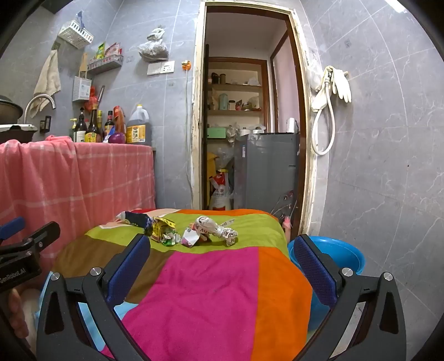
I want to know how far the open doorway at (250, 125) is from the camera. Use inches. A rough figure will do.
86 inches
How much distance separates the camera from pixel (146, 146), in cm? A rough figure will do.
75 centimetres
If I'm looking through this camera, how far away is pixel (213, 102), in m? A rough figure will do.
2.07 metres
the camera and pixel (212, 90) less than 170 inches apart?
Yep
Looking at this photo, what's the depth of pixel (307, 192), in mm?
1008 millimetres
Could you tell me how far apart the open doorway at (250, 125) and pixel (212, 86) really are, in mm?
741 millimetres
